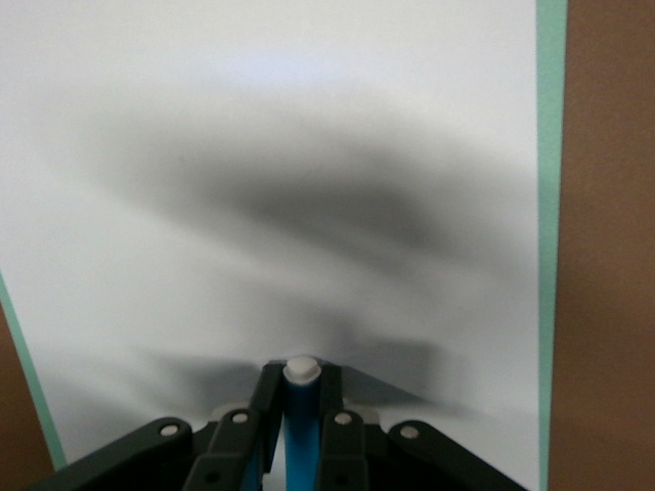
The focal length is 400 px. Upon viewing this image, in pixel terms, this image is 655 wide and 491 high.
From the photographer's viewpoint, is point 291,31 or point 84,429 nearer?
point 291,31

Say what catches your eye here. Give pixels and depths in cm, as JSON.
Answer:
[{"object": "blue marker", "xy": [301, 435], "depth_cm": 14.9}]

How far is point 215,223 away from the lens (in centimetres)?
14.9

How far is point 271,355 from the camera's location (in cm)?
16.1

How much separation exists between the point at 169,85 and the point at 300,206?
0.062 m

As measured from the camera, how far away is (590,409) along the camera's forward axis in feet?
0.525

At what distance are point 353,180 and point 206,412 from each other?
117mm

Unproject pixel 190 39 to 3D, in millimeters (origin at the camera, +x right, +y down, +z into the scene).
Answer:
(-48, -71, 134)

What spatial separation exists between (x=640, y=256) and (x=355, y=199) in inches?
4.19

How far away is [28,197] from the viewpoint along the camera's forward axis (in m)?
0.152

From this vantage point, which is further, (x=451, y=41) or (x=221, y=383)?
(x=221, y=383)

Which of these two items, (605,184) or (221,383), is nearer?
(605,184)

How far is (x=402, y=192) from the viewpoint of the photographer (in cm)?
14.2

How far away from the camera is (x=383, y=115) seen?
13.6 cm

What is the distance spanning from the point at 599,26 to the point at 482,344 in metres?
0.116

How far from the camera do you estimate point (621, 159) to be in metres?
0.136

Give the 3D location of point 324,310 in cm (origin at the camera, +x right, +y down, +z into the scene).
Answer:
(-0.2, 2.5, 15.5)

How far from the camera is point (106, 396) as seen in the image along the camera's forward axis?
0.563 ft
